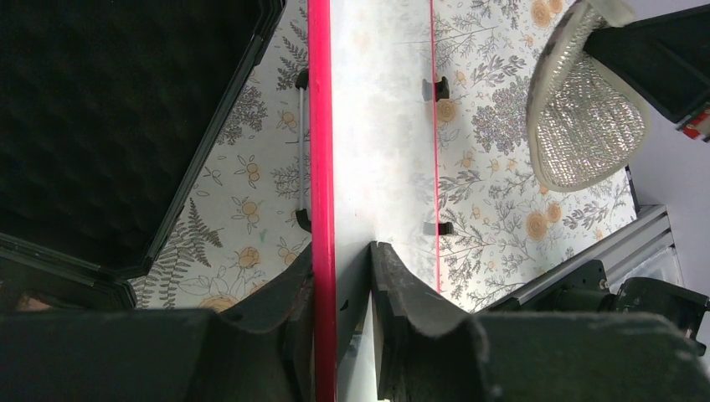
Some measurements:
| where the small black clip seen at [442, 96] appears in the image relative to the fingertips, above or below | above |
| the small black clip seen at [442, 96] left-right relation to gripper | right |
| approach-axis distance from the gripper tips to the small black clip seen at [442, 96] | 27.3 centimeters |
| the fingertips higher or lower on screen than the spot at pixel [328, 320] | higher |
